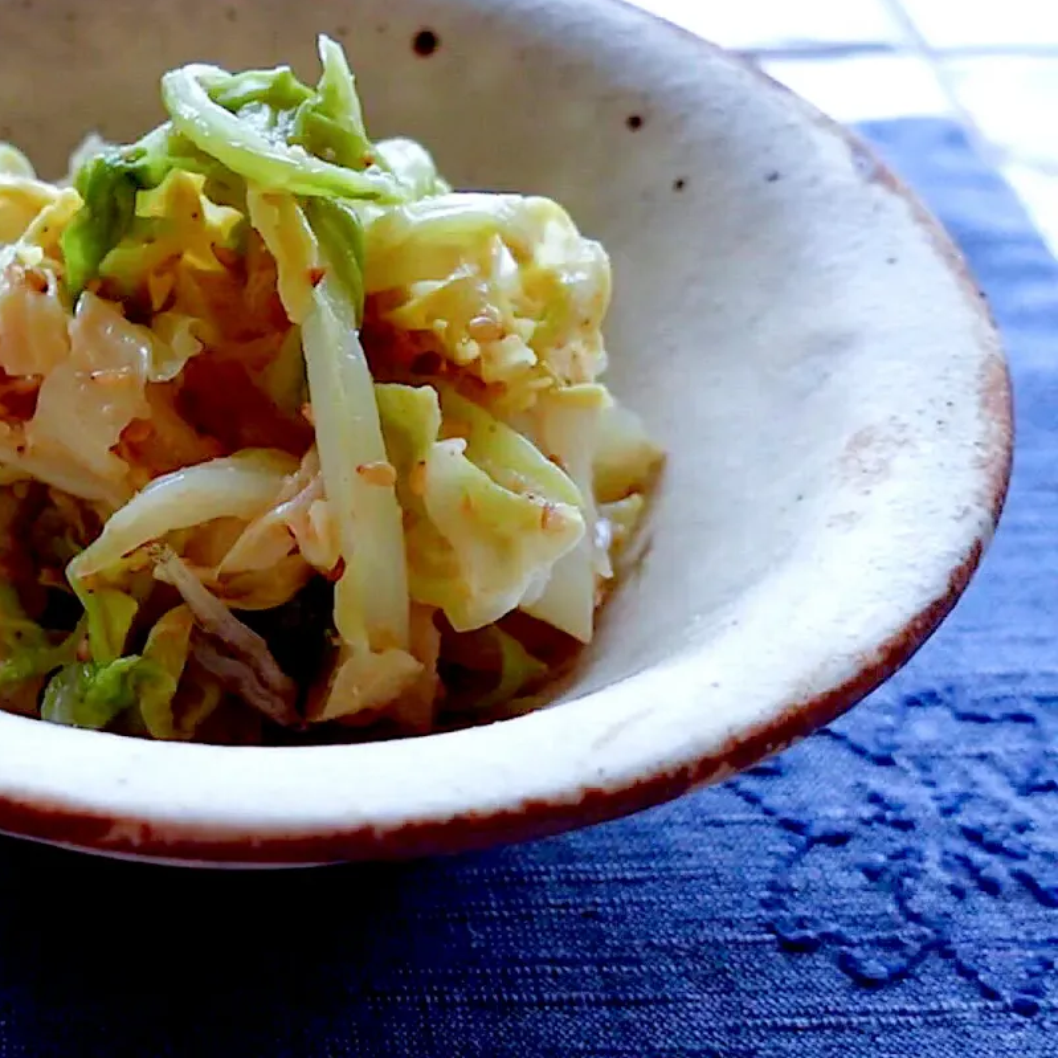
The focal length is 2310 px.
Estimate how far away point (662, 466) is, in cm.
25.2
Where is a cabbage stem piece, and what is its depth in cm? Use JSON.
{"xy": [354, 495], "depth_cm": 21.7}
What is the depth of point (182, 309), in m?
0.230
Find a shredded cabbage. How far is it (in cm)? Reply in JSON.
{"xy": [256, 427], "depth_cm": 22.9}
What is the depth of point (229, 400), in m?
0.231
